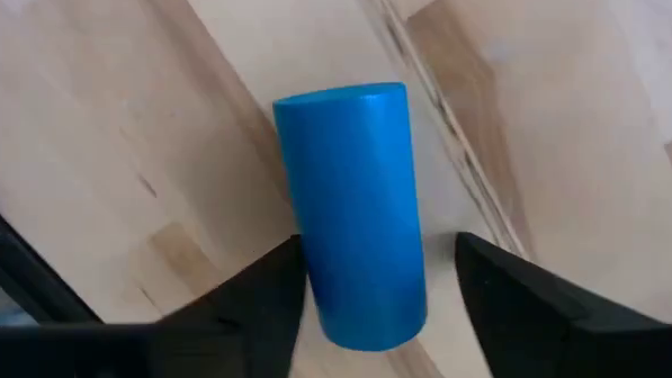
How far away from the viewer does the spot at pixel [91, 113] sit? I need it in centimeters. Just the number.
11.2
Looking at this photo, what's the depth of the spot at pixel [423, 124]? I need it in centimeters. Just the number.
10.0
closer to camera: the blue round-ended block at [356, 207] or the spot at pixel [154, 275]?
blue round-ended block at [356, 207]
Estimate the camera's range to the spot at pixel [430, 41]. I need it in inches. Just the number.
3.7
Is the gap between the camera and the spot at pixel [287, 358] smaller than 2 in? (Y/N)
N
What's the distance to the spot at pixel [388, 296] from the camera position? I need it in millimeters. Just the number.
85
